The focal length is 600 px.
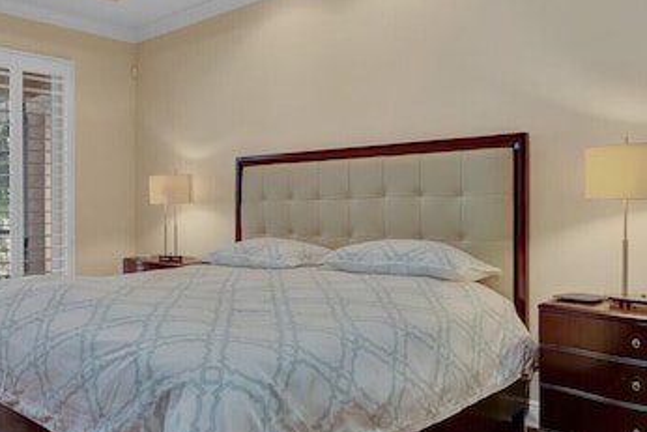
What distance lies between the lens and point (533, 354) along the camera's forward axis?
9.72ft

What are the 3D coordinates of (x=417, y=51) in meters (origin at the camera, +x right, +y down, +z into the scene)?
(0.53, -0.95, 3.53)

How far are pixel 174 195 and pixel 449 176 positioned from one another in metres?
2.06

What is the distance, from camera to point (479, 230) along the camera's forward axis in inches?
128

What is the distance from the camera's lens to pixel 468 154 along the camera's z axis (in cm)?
328

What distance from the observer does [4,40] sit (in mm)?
4144

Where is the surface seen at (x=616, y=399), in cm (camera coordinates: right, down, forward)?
(109, 69, 256)

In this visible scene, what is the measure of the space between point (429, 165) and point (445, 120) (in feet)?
0.90

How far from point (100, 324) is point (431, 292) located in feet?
4.47

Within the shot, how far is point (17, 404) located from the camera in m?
1.99

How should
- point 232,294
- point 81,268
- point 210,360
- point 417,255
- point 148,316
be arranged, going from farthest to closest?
1. point 81,268
2. point 417,255
3. point 232,294
4. point 148,316
5. point 210,360

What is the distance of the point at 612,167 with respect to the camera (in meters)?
2.55

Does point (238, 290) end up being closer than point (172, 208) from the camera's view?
Yes

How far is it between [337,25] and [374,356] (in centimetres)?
248

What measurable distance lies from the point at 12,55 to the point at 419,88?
299 centimetres

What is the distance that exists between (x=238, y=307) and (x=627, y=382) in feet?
4.92

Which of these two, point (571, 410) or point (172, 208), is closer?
point (571, 410)

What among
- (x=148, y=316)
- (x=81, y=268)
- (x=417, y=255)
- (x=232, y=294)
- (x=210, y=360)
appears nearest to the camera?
(x=210, y=360)

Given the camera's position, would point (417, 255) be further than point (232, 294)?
Yes

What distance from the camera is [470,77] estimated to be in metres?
3.35

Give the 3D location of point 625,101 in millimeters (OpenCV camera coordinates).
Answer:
(1338, -525, 2927)

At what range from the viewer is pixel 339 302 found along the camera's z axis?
2.38m

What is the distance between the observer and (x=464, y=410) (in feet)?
8.19
